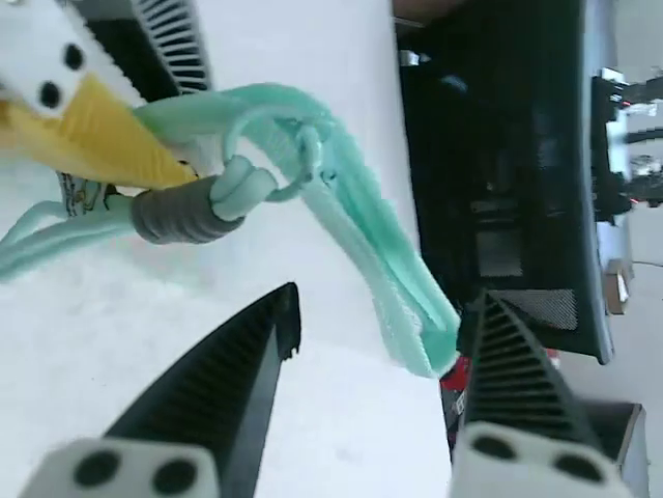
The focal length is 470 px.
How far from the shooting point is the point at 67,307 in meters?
0.266

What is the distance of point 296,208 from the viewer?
41.1cm

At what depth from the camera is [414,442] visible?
53.6 cm

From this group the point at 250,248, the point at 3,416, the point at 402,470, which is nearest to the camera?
the point at 3,416

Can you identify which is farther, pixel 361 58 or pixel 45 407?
pixel 361 58

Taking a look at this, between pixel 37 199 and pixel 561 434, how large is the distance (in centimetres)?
27.5

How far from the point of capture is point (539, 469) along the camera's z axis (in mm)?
73

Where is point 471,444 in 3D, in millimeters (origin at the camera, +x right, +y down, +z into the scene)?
(22, 33, 79)

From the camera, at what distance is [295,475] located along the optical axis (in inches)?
15.40

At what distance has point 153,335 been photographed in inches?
11.92

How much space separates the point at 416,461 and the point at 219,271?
34.8cm

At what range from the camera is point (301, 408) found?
39.9cm

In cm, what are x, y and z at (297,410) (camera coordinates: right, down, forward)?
(-3.7, 13.6, 39.6)

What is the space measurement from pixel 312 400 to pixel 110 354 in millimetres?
185

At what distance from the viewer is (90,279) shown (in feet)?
0.906

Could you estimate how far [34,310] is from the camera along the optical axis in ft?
0.829

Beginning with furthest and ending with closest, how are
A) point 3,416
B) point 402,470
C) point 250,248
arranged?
point 402,470
point 250,248
point 3,416

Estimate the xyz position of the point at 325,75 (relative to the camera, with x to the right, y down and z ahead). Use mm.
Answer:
(-15, -169, 456)

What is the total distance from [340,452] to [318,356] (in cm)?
9.6

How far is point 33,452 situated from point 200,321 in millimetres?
119

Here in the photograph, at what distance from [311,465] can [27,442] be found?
0.228 m

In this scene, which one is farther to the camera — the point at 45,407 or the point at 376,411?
the point at 376,411

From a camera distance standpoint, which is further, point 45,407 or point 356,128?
point 356,128
